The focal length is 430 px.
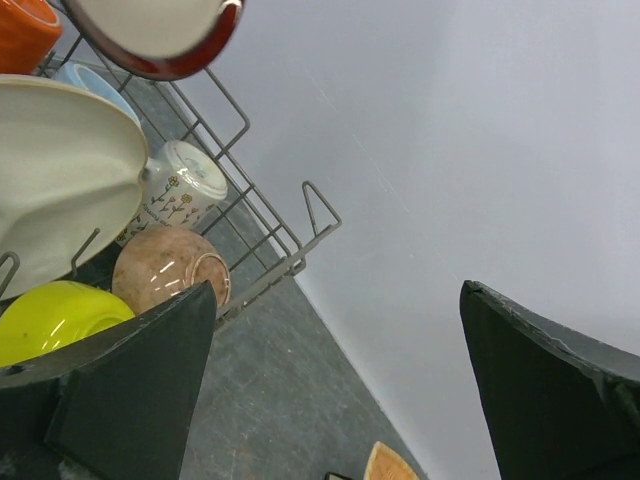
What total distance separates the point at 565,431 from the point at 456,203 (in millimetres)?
635

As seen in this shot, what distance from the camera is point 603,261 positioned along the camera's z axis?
23.70 inches

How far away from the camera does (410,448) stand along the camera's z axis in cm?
75.0

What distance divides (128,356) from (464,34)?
696 mm

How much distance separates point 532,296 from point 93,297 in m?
0.592

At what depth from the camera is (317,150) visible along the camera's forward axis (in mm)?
769

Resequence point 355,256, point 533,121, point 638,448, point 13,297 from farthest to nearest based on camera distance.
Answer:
1. point 355,256
2. point 533,121
3. point 13,297
4. point 638,448

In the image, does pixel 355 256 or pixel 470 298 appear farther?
pixel 355 256

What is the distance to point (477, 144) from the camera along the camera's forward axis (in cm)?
65.6

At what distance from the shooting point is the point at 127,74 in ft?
2.554

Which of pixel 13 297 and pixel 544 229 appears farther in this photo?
pixel 544 229

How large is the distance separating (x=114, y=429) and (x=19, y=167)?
0.295 meters

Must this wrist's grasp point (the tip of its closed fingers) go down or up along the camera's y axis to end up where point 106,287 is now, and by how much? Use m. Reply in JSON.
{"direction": "down", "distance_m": 0.032}

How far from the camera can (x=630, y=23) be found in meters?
0.552

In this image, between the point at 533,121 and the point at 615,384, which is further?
the point at 533,121

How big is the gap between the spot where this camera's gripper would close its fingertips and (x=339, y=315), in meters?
0.652

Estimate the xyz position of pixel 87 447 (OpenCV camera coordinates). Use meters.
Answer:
(-0.040, 0.036, 0.077)

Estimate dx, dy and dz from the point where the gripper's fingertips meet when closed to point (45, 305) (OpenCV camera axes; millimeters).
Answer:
(-205, 30, 173)

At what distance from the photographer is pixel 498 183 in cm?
65.0

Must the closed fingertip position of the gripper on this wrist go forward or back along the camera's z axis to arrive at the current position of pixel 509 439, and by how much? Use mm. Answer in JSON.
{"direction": "back", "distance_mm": 45}

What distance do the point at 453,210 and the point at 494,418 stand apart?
0.601m

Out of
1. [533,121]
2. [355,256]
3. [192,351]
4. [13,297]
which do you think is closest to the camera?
[192,351]

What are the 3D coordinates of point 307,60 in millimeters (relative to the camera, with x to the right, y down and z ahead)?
(-20, -313, 756)

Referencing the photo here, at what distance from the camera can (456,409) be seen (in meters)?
0.720

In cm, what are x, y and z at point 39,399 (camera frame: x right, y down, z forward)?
(-4.1, 2.3, 6.5)

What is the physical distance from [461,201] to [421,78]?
20.5 centimetres

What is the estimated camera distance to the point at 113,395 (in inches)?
3.33
